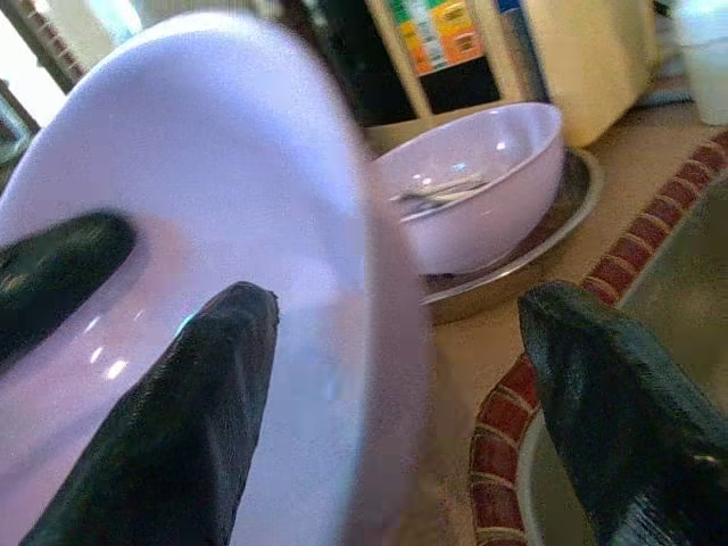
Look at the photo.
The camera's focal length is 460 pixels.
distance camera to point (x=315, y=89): 8 centimetres
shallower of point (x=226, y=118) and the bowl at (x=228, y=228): Point (x=226, y=118)
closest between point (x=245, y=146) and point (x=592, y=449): Point (x=592, y=449)
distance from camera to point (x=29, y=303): 13 centimetres
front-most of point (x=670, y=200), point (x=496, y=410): Point (x=496, y=410)
